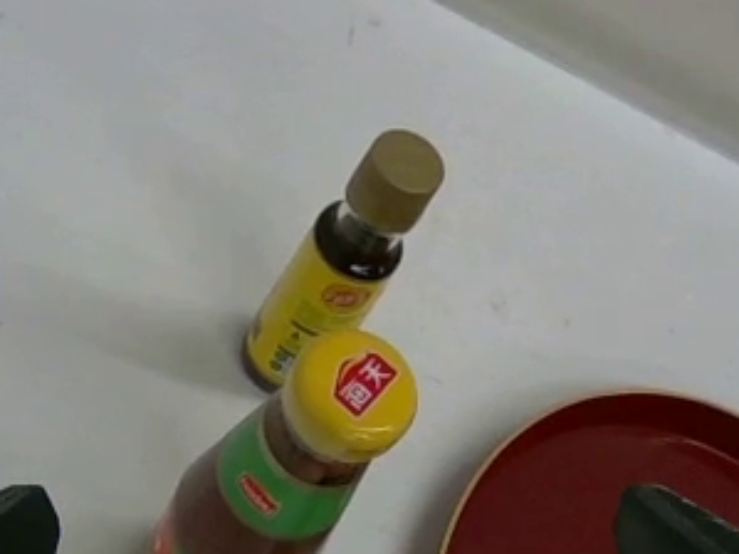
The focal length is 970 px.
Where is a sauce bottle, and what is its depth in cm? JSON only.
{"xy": [250, 513], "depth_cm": 27.5}
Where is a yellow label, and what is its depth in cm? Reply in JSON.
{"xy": [312, 300], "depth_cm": 38.2}
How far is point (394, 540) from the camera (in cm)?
43.9
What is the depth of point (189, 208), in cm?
47.7
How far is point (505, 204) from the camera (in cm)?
55.8
